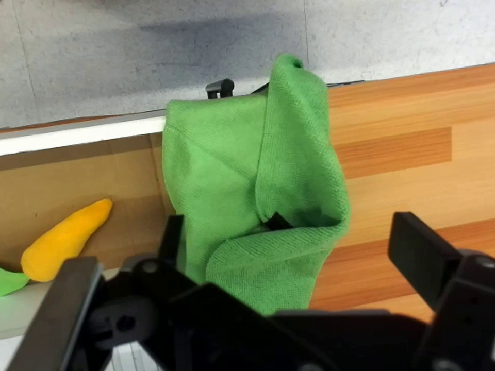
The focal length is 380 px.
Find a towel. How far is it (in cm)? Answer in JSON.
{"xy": [254, 179], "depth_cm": 27.4}
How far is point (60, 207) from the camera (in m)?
0.389
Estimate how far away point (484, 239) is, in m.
0.332
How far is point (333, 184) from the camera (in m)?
0.242
